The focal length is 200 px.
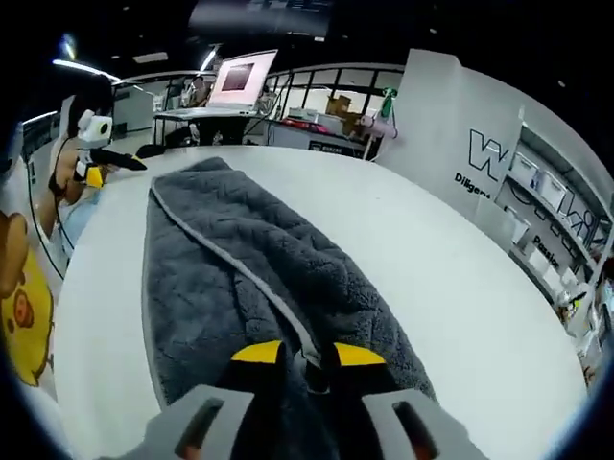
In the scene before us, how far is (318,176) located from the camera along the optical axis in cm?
50.8

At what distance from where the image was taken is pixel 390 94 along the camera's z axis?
1792mm

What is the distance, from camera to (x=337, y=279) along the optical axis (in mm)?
136

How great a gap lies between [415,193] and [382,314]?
79.1 centimetres

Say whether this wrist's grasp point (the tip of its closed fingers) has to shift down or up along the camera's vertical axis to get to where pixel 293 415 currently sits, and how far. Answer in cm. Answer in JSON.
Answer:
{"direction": "down", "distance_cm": 3.4}

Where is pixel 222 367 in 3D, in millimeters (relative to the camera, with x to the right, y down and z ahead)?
(-53, 74, 99)

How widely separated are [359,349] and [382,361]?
16 mm

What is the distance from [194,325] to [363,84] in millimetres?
4459

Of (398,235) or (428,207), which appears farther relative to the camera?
(428,207)

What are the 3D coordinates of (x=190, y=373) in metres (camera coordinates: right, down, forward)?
(-0.072, 0.077, 0.090)

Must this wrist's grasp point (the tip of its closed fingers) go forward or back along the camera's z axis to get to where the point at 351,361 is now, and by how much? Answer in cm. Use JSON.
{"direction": "back", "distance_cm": 4.4}

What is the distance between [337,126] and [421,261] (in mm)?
2671

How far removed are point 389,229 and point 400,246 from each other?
0.182 feet

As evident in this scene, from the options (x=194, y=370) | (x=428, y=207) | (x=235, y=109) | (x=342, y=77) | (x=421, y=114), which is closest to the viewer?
(x=194, y=370)

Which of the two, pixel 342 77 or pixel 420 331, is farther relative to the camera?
pixel 342 77

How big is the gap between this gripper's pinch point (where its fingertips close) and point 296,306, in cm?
2.8

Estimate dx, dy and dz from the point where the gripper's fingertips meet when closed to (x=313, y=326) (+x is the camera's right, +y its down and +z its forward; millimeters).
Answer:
(-8, -2, 0)

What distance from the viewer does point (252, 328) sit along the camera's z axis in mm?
125

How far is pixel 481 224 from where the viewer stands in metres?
0.928

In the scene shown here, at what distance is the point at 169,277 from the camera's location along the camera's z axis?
0.146 m

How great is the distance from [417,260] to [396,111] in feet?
9.036

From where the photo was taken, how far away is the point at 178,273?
0.152 meters

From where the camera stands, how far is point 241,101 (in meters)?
0.524

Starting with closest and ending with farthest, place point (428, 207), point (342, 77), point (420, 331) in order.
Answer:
1. point (420, 331)
2. point (428, 207)
3. point (342, 77)

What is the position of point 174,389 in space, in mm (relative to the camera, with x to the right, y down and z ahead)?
(-81, 86, 78)

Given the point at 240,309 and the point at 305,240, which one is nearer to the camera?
the point at 240,309

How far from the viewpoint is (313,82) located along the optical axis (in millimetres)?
3885
